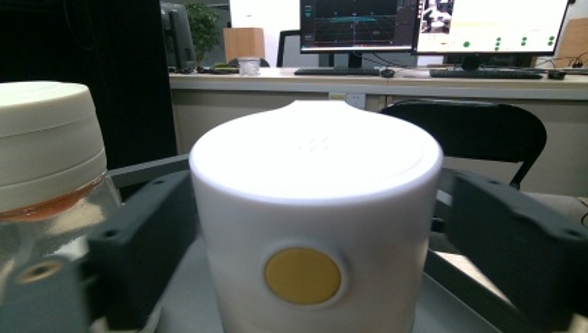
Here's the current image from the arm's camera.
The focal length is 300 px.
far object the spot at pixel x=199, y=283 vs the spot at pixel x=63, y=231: The spot at pixel x=199, y=283.
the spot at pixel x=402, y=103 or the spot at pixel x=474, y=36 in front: The spot at pixel x=402, y=103.
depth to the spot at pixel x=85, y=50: 1.3 m.
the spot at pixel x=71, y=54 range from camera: 1.3 m.
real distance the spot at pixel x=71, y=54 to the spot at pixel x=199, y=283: 1.5 m.
